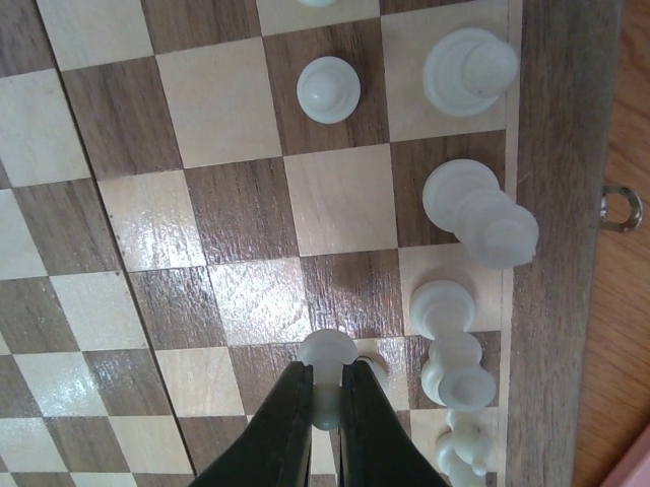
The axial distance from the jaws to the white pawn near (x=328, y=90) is 34 millimetres.
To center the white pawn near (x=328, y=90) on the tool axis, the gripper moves 1 millimetre left and 63 millimetres up.
